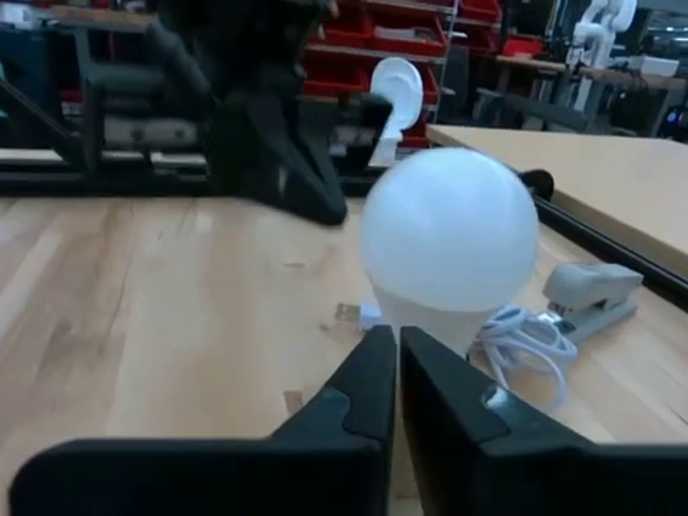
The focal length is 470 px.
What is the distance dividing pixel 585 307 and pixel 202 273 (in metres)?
0.300

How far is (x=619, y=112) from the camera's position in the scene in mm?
3248

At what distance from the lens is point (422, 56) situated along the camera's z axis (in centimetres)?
296.1

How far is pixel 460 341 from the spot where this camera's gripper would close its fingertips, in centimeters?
4.2

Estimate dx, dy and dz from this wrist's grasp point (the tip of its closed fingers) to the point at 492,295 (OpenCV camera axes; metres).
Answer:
(0.030, -0.008, 0.020)

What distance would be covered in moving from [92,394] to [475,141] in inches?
31.98

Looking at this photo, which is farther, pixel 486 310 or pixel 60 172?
pixel 60 172

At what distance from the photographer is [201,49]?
27.5 centimetres

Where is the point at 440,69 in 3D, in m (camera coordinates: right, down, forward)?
(0.646, -1.257, 3.058)

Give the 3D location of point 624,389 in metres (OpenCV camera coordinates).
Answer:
(0.175, 0.082, 0.283)

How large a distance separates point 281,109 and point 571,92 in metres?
3.451

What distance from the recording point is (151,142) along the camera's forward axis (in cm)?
24.3

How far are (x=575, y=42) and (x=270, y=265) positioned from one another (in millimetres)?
3040

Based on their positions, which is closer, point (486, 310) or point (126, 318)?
point (486, 310)

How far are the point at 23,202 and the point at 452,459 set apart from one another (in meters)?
0.523

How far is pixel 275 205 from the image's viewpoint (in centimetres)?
27.1

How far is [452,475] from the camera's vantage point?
0.215 feet

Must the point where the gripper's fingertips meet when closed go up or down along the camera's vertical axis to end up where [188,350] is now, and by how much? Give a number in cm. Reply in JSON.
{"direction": "down", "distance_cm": 3.8}

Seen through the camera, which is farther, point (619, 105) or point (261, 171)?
point (619, 105)

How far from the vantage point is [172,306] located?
32.4 centimetres

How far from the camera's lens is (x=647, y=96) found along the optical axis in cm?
304.9

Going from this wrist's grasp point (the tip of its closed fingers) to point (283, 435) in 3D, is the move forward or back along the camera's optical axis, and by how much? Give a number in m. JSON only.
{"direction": "back", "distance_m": 0.052}

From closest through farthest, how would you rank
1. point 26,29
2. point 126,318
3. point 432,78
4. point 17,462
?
1. point 17,462
2. point 126,318
3. point 26,29
4. point 432,78

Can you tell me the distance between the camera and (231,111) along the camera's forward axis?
0.255 metres

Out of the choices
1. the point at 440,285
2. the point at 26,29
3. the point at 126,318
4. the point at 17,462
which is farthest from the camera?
the point at 26,29

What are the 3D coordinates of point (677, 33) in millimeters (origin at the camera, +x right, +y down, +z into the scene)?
(3253, -2189, 4404)

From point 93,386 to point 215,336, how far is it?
7.5 centimetres
